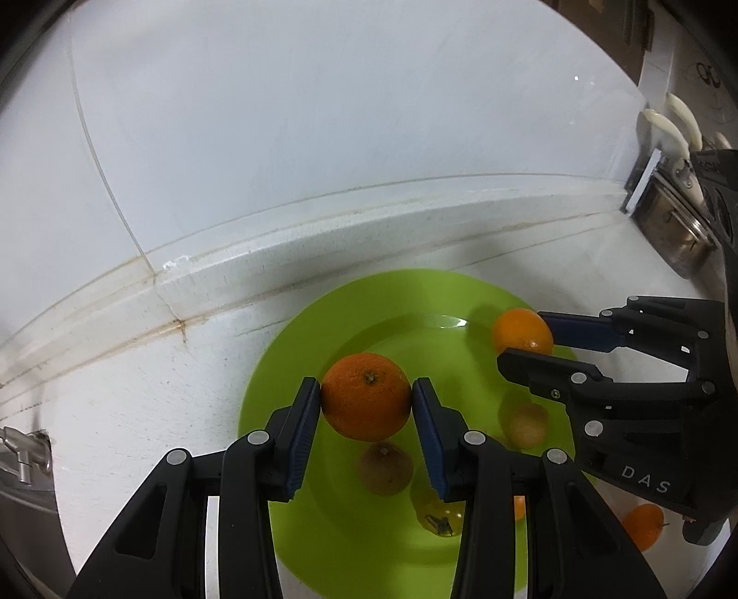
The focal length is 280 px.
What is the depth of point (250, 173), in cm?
13.9
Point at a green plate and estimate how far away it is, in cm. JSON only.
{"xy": [352, 543], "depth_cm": 10.1}
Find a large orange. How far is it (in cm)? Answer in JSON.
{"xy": [365, 390], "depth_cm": 10.4}
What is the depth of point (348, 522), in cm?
11.0
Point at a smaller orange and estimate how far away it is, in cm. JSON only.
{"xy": [519, 329], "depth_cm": 13.0}
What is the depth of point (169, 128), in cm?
9.5
